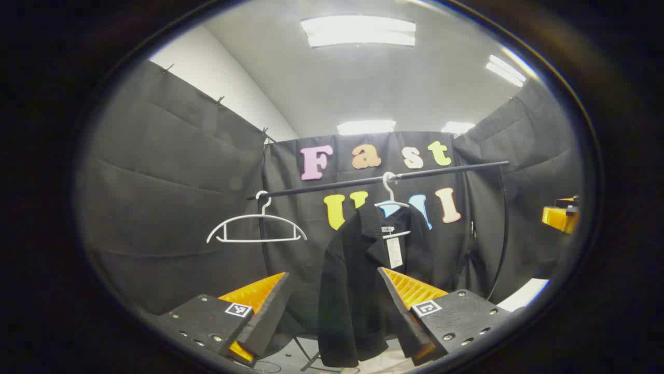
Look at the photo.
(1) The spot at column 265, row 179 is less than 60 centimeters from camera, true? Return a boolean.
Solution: False
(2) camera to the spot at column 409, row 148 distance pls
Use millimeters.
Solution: 1253 millimeters.
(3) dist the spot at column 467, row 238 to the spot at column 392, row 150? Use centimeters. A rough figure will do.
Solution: 99 centimeters.
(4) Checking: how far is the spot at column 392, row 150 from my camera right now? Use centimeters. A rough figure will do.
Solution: 130 centimeters.
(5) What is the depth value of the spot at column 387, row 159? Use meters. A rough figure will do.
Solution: 1.28 meters.
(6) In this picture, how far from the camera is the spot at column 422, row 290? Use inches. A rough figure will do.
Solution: 3 inches.
